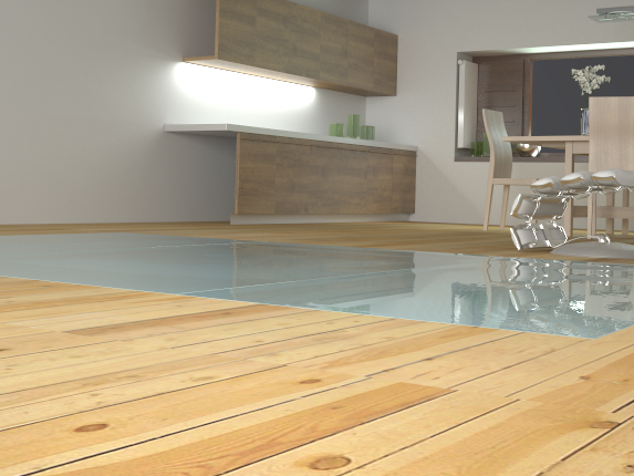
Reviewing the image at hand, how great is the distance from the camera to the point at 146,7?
25.4 ft

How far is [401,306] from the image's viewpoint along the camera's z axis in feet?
8.10

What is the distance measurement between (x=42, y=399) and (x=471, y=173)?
9.05m

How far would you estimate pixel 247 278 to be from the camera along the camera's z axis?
10.2ft

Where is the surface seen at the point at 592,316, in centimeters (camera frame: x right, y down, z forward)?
(66, 19, 237)

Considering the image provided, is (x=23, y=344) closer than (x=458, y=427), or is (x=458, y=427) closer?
(x=458, y=427)

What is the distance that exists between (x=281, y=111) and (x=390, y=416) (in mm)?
8290

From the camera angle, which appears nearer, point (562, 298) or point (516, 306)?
point (516, 306)

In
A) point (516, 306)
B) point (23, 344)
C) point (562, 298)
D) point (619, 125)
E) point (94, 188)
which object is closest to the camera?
point (23, 344)

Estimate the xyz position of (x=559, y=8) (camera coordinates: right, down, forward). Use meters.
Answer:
(2.38, -2.26, 9.53)

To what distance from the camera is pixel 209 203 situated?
8560mm

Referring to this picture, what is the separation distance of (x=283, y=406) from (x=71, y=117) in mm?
6232

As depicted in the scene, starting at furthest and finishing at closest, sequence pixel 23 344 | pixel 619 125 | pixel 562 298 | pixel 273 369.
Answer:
pixel 619 125
pixel 562 298
pixel 23 344
pixel 273 369

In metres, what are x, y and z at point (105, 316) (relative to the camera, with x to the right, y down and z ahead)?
(-0.45, 0.17, 2.12)

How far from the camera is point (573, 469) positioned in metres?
1.03

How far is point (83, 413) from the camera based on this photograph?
1216 millimetres

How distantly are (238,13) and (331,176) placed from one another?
1771 mm

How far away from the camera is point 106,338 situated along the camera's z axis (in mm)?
1814

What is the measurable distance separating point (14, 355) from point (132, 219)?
624 centimetres

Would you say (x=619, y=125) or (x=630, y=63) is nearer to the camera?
(x=619, y=125)

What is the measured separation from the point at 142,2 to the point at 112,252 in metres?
4.11

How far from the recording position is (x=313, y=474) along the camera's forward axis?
986 millimetres

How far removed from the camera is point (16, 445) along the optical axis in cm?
106
